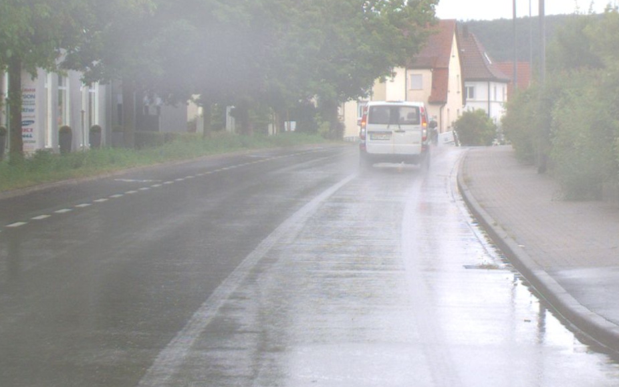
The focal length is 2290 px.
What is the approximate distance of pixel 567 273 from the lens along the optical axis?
20144 millimetres

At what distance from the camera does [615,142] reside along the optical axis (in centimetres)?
3278

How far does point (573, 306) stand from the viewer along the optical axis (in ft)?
58.8

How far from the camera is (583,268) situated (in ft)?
69.0

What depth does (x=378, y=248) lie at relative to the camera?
197ft

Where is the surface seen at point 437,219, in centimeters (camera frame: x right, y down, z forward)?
(335, 68, 6007)

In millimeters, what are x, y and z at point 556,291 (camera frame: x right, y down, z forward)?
(2088, 822, 19375)

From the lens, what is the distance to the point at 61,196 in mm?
37672

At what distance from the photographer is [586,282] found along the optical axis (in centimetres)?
1915

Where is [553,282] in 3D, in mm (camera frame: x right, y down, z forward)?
(2159, 782, 20303)

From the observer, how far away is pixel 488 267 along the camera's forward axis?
22792mm

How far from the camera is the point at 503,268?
2278cm
